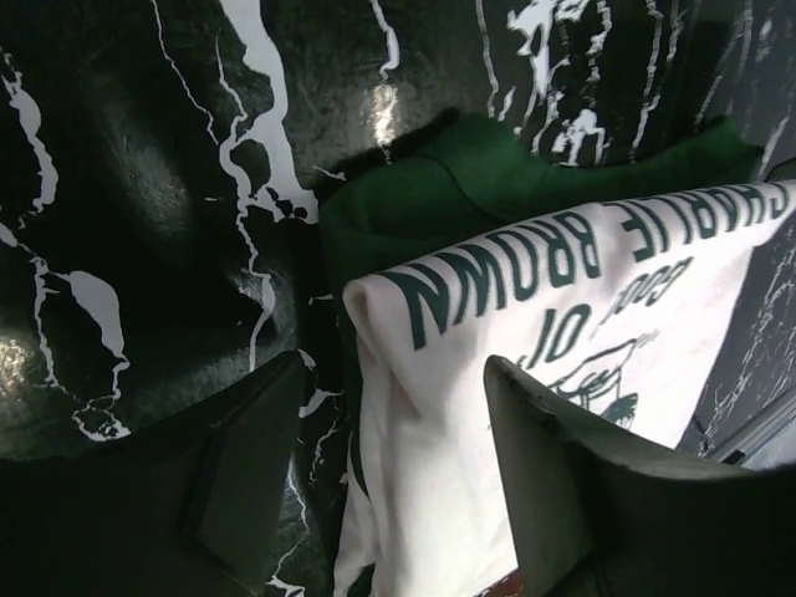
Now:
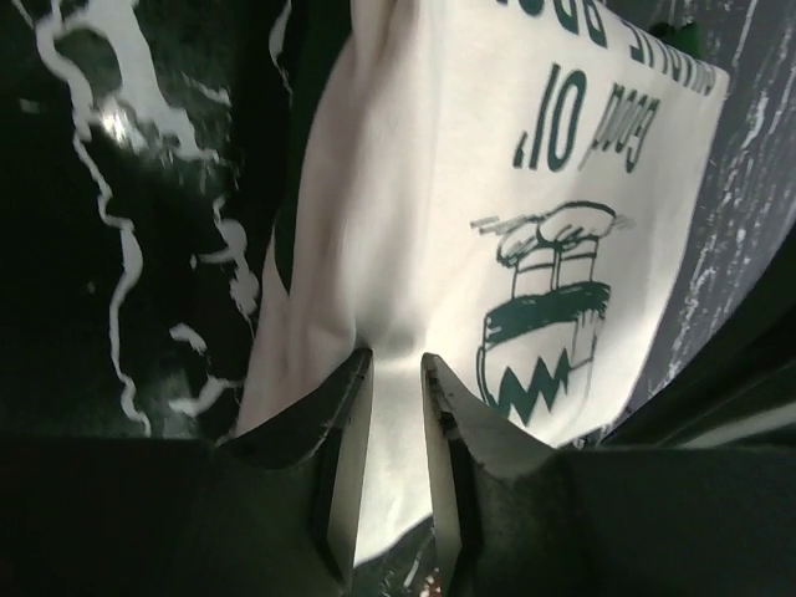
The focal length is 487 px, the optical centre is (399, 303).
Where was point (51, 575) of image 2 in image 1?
on the gripper
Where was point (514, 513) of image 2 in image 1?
on the gripper
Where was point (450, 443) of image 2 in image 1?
on the gripper
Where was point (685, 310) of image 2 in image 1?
[758, 323]
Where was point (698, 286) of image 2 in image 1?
[773, 299]
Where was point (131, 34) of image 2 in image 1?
[279, 140]
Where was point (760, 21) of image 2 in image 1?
out of view
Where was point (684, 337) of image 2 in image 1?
[756, 349]
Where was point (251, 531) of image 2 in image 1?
on the gripper
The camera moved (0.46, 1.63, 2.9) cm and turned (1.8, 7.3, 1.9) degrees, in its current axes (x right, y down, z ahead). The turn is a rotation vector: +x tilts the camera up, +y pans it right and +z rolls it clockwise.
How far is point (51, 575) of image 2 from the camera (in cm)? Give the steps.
Same point in image 1: it moves with the camera, so can't triangulate
Depth ~ 3.0 cm
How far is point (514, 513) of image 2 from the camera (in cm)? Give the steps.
Same point in image 1: it moves with the camera, so can't triangulate
Depth ~ 4.8 cm
